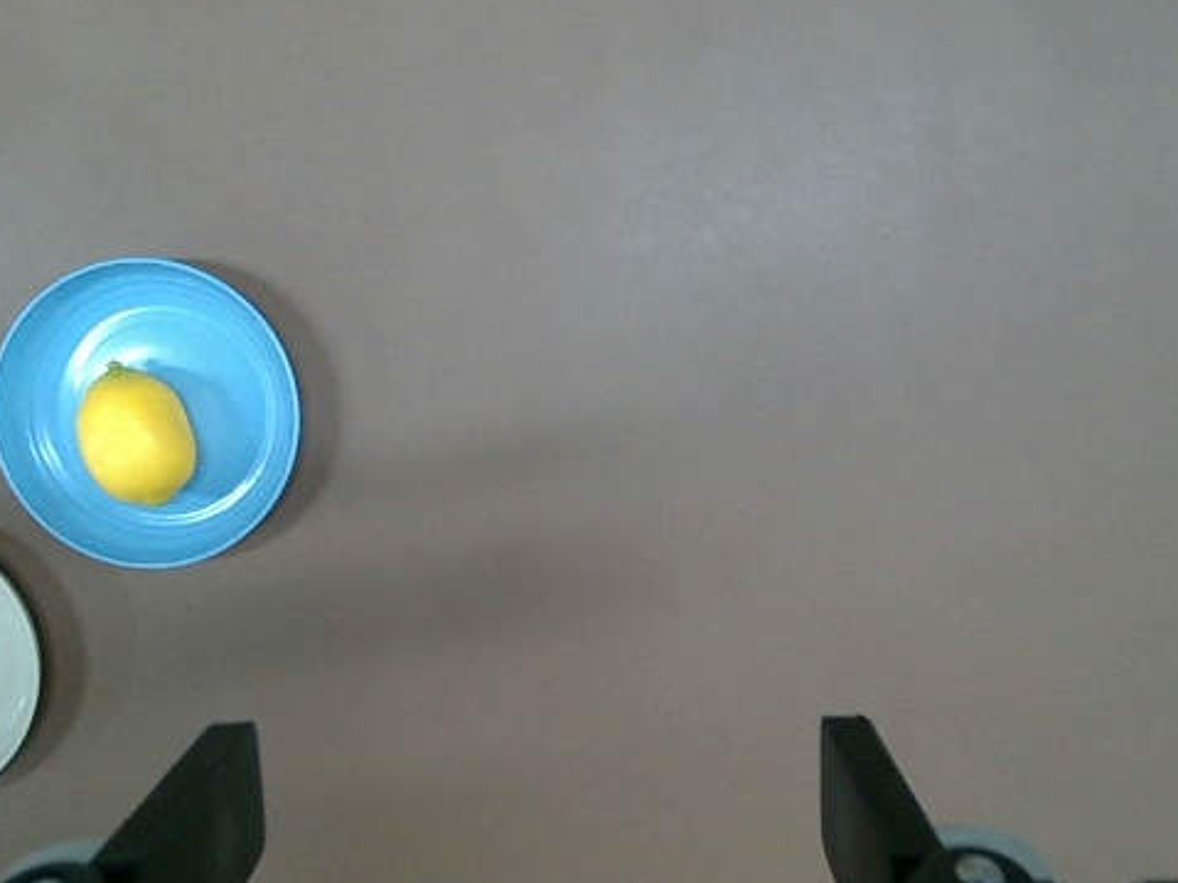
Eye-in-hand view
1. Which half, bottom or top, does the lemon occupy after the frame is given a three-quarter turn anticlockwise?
top
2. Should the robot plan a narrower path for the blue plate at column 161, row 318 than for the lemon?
no
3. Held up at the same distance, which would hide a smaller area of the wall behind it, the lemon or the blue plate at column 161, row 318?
the lemon
